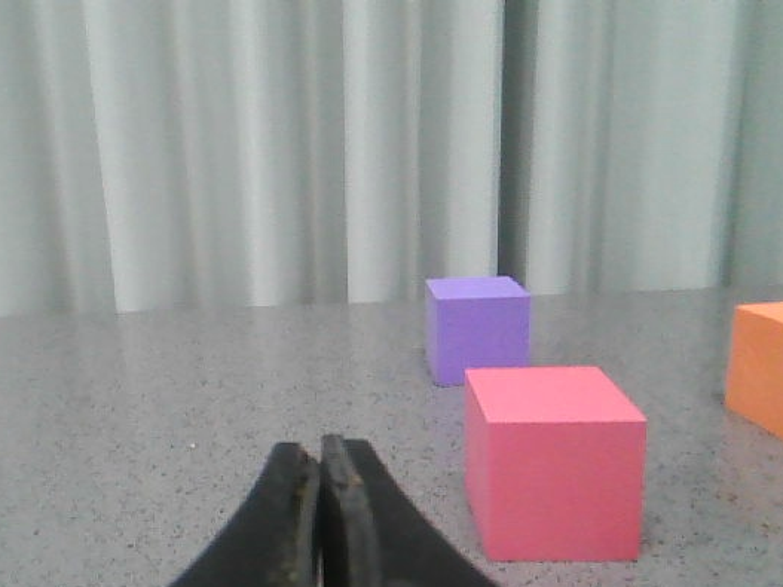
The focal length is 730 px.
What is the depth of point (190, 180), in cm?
71.6
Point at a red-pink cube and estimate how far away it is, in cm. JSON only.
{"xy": [556, 461], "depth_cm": 28.3}
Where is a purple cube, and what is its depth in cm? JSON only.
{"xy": [479, 329], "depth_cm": 47.7}
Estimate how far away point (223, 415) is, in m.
0.455
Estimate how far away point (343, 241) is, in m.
0.721
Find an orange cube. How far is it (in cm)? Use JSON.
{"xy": [762, 369], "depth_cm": 40.0}
